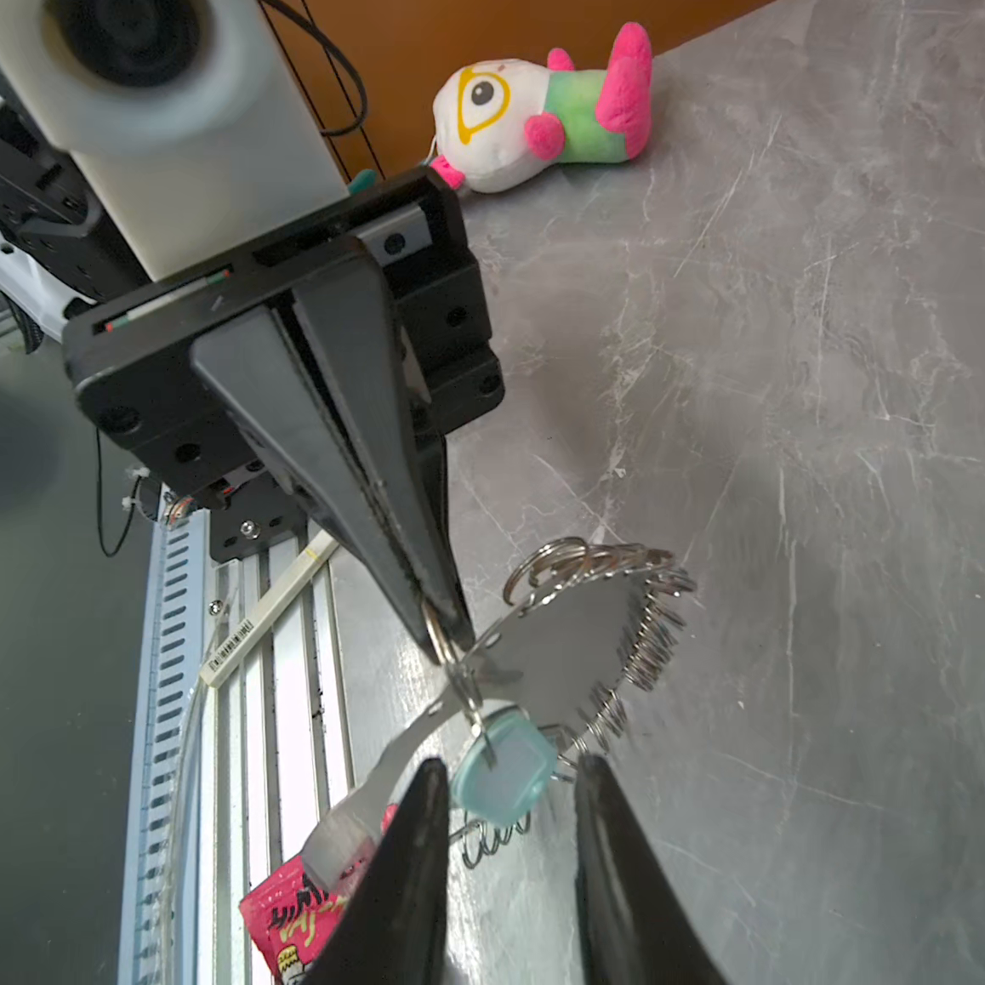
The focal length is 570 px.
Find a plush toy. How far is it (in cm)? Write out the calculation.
Position in the image: (521, 115)
Edge pixels: (435, 142), (649, 86)
Apparent span = √((649 - 435)² + (142 - 86)²) = 221 px
Real span ≈ 17.7 cm
Distance = focal length × real span / apparent span = 570 × 17.7 / 221 = 45.7 cm
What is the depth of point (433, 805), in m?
0.08
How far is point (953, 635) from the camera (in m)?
0.27
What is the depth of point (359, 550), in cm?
11.2
